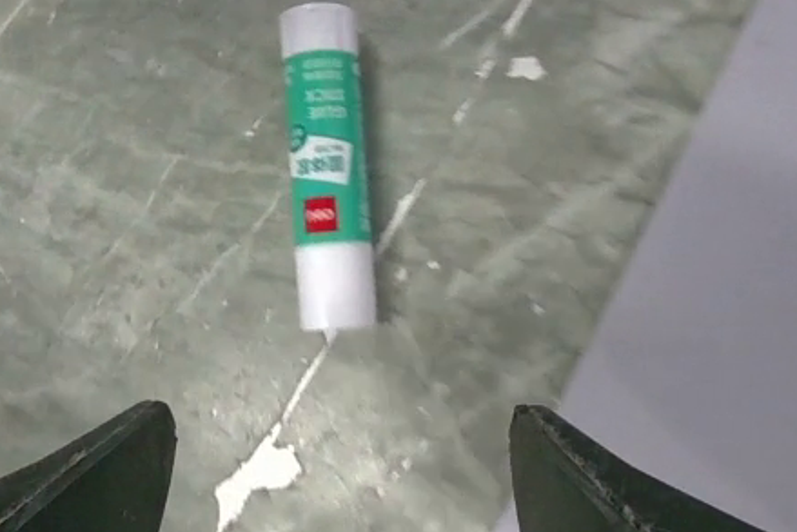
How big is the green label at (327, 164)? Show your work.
Actual span ≈ 4.7 cm
Endpoints: (320, 51), (333, 241)
Span in pixels = √((333 − 320)² + (241 − 51)²) = 190 px
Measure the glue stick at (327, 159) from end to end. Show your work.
Actual span ≈ 8.1 cm
Endpoints: (317, 3), (339, 329)
Span in pixels = √((339 − 317)² + (329 − 3)²) = 327 px
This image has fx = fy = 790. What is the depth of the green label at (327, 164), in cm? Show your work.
Distance = focal length × actual span ÷ span in pixels = 790 × 4.7 ÷ 190 = 19.5 cm
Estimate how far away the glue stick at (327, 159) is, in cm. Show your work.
Distance = focal length × actual span ÷ span in pixels = 790 × 8.1 ÷ 327 = 19.6 cm
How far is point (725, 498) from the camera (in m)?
0.189
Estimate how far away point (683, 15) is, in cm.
18.7
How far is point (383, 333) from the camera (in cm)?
21.2
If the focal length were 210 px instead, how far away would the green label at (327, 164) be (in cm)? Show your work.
Distance = focal length × actual span ÷ span in pixels = 210 × 4.7 ÷ 190 = 5.2 cm
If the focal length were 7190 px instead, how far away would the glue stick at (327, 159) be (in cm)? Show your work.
Distance = focal length × actual span ÷ span in pixels = 7190 × 8.1 ÷ 327 = 178.1 cm
